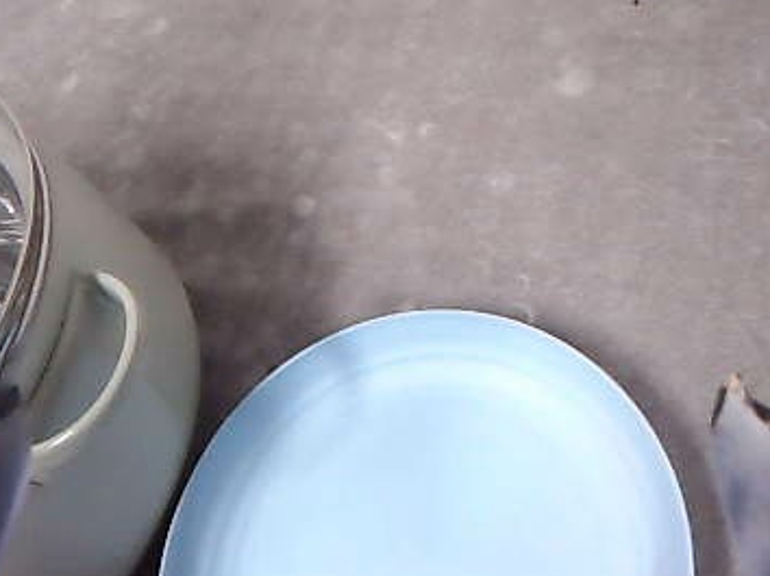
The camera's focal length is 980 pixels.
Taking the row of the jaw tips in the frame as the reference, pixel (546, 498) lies below it.
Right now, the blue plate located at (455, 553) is 4.2 cm from the gripper tips.
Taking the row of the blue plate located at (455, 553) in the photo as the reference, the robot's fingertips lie above it.
